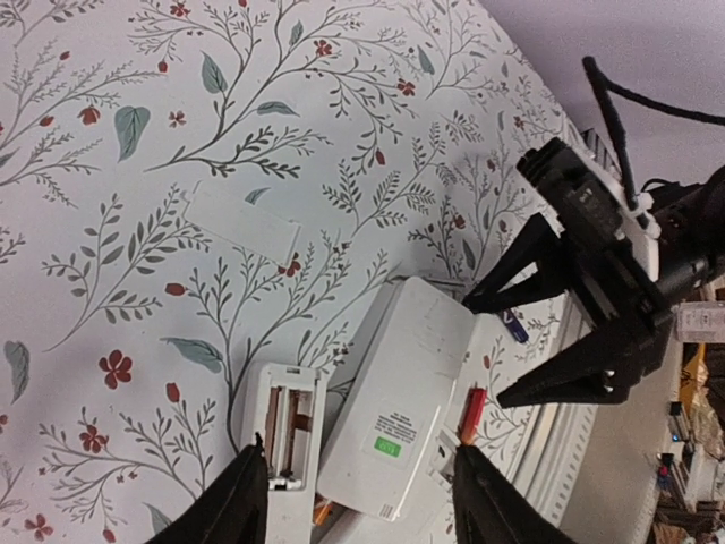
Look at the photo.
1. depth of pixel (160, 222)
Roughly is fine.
173 millimetres
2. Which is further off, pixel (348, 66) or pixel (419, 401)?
Pixel (348, 66)
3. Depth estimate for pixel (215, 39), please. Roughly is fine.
205 millimetres
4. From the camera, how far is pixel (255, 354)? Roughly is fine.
187 millimetres
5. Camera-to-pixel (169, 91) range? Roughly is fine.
184 millimetres
